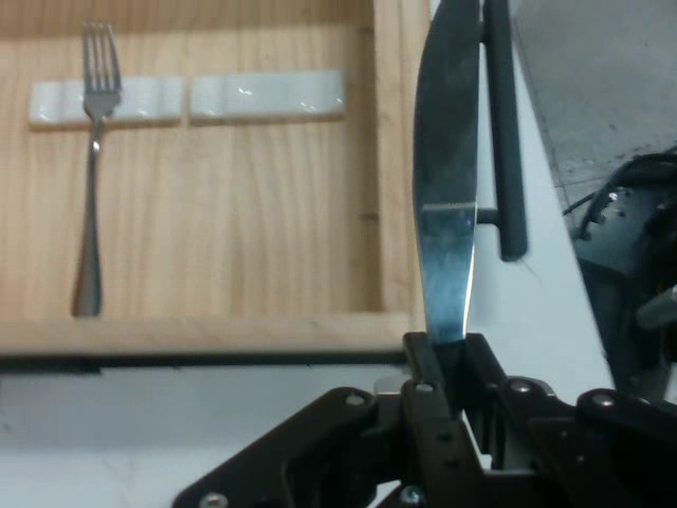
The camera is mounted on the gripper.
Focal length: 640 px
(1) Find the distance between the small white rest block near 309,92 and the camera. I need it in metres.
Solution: 0.457
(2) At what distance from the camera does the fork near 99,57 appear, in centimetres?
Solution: 48.3
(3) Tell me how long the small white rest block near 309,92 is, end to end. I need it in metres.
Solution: 0.110
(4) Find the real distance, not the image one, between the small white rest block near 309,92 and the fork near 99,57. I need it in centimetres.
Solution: 16.3
